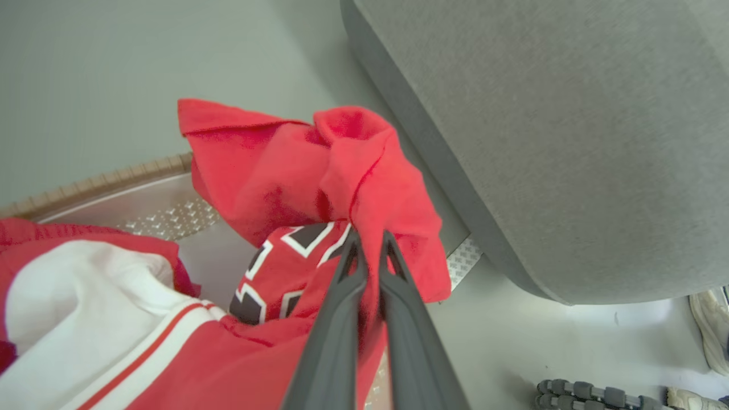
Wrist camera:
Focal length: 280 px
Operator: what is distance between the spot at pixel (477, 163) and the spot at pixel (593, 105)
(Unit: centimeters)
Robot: 11.6 centimeters or so.
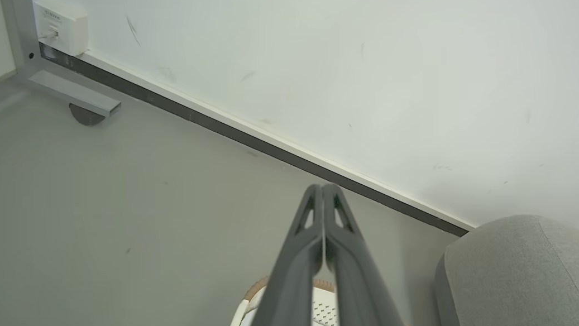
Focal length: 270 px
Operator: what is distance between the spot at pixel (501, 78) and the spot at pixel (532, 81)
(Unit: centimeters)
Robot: 7.2 centimeters or so.
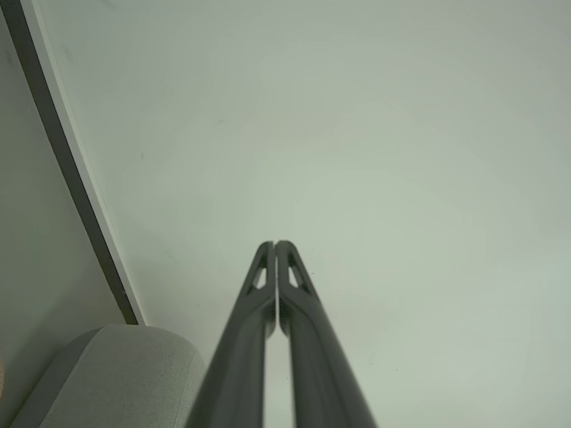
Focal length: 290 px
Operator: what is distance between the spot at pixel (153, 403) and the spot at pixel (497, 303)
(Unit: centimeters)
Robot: 98.9 centimeters or so.
